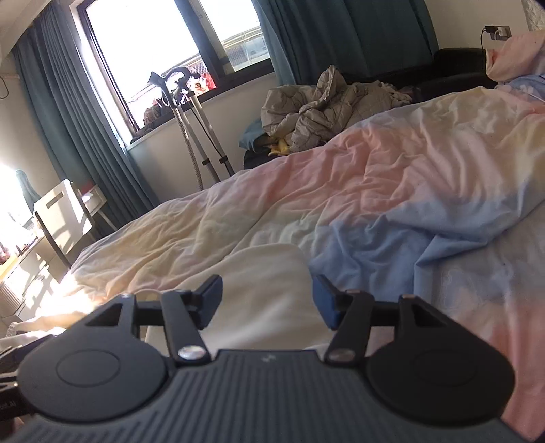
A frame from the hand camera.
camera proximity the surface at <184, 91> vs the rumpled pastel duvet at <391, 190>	the rumpled pastel duvet at <391, 190>
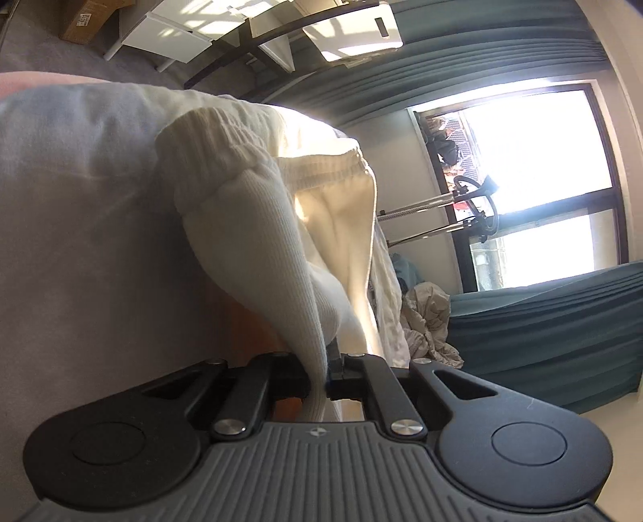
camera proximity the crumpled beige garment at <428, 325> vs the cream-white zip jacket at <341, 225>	the cream-white zip jacket
